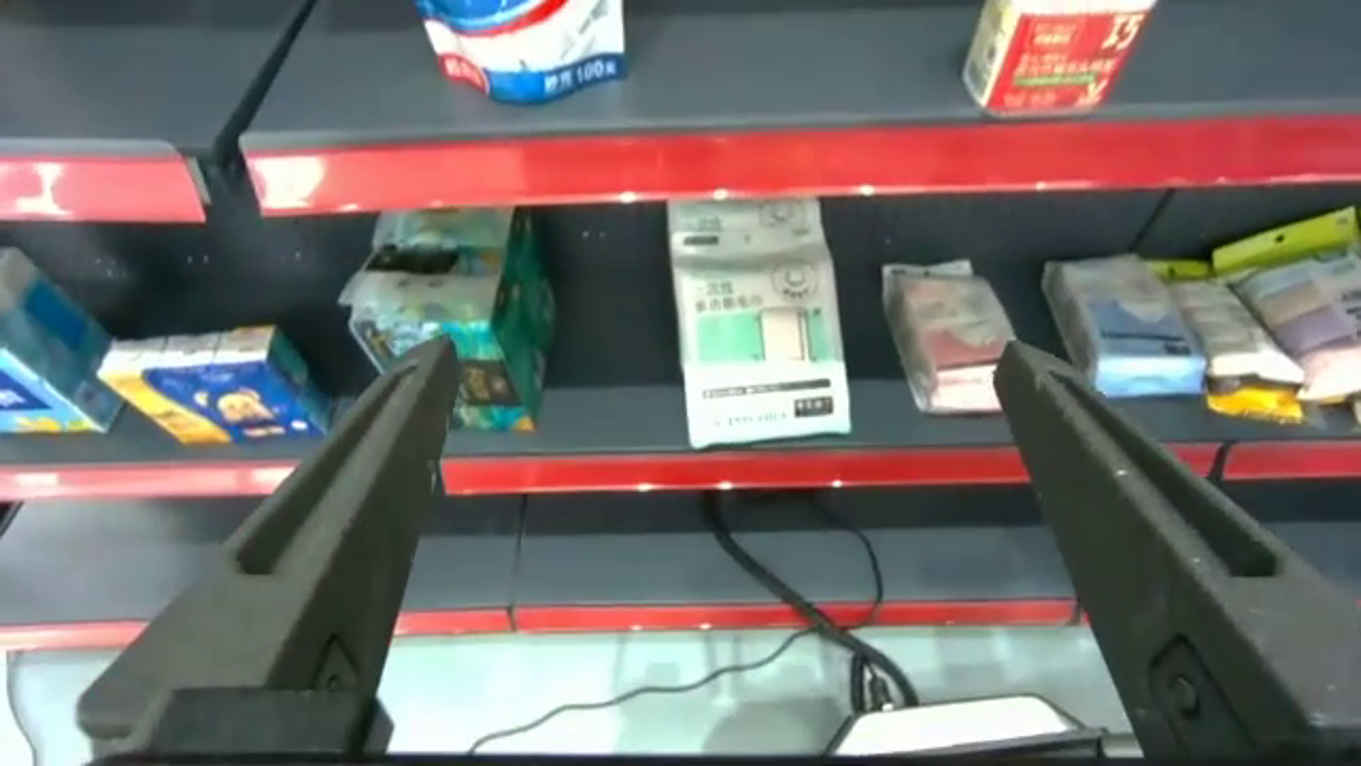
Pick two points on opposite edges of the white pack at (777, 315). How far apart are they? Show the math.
Real span ≈ 16.8 cm
Edges: (680, 325), (836, 310)
Apparent span = sqrt((836 - 680)^2 + (325 - 310)^2) = 157 px
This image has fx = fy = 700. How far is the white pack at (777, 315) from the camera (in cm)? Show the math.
Depth = focal length * real span / apparent span = 700 * 16.8 / 157 = 74.9 cm
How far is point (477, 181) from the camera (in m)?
0.43
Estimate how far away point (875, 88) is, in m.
0.44
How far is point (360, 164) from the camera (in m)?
0.43
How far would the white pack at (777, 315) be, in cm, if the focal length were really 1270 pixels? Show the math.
Depth = focal length * real span / apparent span = 1270 * 16.8 / 157 = 135.9 cm
